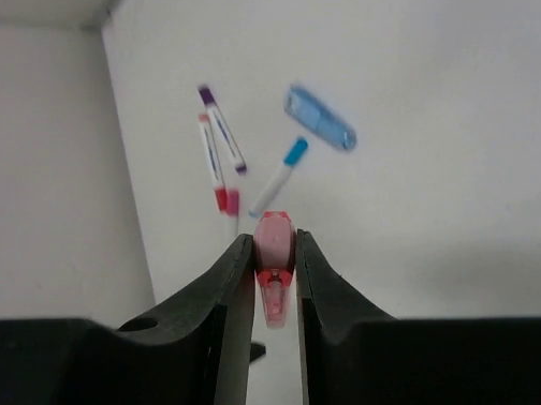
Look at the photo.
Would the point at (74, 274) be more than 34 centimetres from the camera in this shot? yes
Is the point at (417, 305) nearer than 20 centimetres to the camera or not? no
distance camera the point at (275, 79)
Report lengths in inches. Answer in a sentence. The range from the camera to the point at (275, 79) is 16.1 inches.
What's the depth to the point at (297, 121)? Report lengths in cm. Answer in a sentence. The camera sees the point at (297, 121) at a depth of 39.4 centimetres.
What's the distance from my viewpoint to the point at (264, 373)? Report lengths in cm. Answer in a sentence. Measured from the camera, the point at (264, 373) is 53.0 centimetres away.
